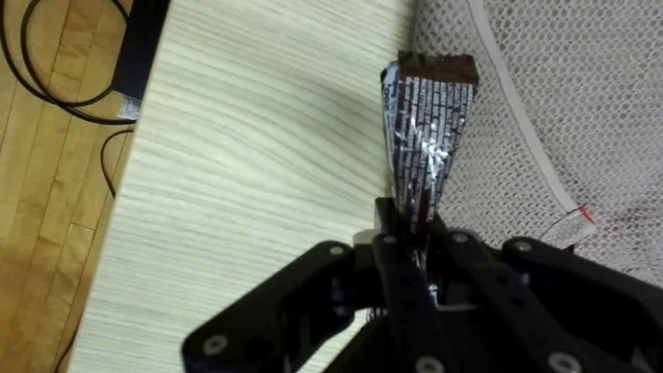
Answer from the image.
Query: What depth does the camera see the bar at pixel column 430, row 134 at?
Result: Roughly 126 mm.
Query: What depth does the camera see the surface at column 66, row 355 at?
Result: Roughly 1028 mm.
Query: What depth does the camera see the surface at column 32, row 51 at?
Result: Roughly 799 mm.
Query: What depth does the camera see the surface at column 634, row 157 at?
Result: Roughly 238 mm.
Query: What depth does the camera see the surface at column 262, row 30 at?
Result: Roughly 189 mm.
